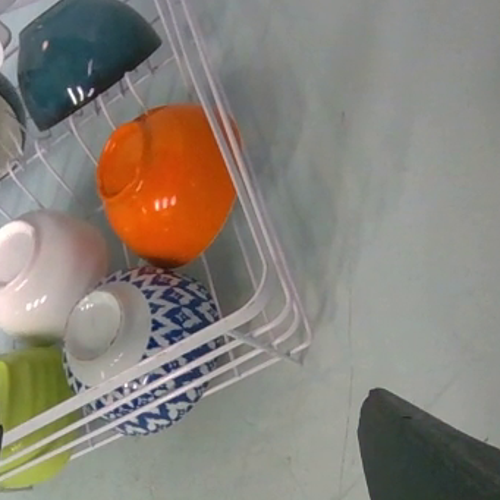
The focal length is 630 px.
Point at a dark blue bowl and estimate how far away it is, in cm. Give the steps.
Position in the image: (90, 38)
Endpoints: (21, 91), (131, 9)
Size in the image = √((131 − 21)² + (91 − 9)²) = 137 px
Physical size ≈ 10.5 cm
Distance from the camera = focal length × physical size ÷ size in the image = 630 × 10.5 ÷ 137 = 48.3 cm
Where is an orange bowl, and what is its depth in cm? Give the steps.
Position in the image: (163, 178)
Endpoints: (138, 118), (193, 258)
Size in the image = √((193 − 138)² + (258 − 118)²) = 150 px
Physical size ≈ 9.7 cm
Distance from the camera = focal length × physical size ÷ size in the image = 630 × 9.7 ÷ 150 = 40.7 cm
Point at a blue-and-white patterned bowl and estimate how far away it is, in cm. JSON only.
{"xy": [150, 305], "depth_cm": 38.8}
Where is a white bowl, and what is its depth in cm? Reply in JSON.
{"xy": [47, 255], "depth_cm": 45.3}
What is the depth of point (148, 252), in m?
0.427
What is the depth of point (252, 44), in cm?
51.8
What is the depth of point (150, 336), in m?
0.380
